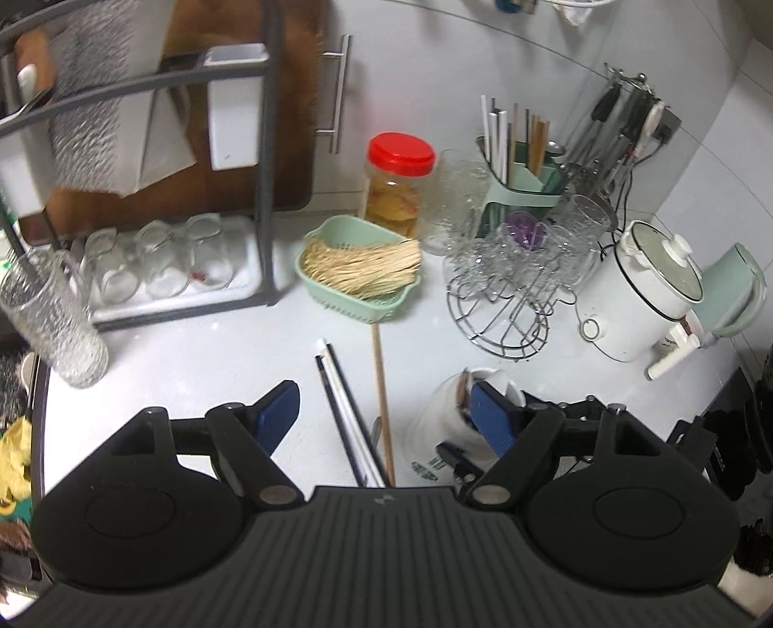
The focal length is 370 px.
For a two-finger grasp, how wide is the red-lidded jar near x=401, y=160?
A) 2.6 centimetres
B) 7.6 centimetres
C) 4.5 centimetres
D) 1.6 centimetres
B)
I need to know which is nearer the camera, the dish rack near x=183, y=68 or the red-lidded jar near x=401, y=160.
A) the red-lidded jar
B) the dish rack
B)
